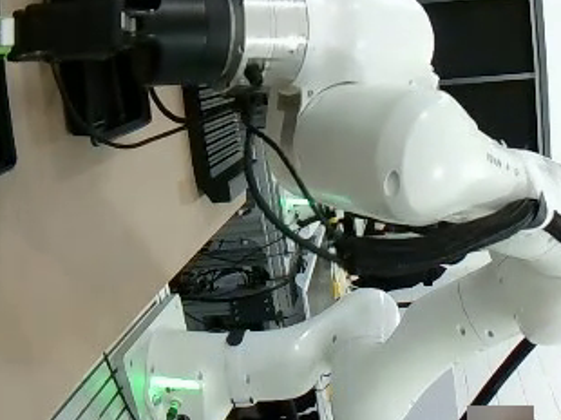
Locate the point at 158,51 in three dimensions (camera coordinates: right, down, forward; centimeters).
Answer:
(-7.7, -9.7, 39.4)

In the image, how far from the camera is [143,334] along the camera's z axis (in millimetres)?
980

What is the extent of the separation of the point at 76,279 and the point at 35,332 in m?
0.083

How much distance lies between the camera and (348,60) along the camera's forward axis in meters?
0.455

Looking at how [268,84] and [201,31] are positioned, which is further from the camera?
[268,84]

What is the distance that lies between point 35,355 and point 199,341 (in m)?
0.519

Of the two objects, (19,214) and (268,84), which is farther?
(19,214)

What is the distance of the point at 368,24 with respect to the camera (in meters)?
0.457

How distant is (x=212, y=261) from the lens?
7.866ft

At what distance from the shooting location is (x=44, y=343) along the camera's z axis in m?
0.509

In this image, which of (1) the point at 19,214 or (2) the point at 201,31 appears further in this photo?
(1) the point at 19,214

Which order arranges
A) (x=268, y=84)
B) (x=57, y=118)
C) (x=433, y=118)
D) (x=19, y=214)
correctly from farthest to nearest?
1. (x=57, y=118)
2. (x=19, y=214)
3. (x=268, y=84)
4. (x=433, y=118)

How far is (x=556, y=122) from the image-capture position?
17.598 feet

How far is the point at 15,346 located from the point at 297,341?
0.564 m

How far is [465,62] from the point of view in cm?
551.3

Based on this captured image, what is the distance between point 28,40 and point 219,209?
2.152 ft

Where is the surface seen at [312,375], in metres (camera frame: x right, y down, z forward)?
(0.044, 0.249, 0.964)

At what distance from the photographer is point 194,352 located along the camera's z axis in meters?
0.986

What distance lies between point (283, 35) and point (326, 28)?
3.5cm

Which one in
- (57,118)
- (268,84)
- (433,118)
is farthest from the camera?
(57,118)

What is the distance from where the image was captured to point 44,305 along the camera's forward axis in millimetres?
517

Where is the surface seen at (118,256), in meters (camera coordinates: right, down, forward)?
(-0.169, 0.046, 0.665)

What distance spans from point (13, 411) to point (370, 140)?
327 mm
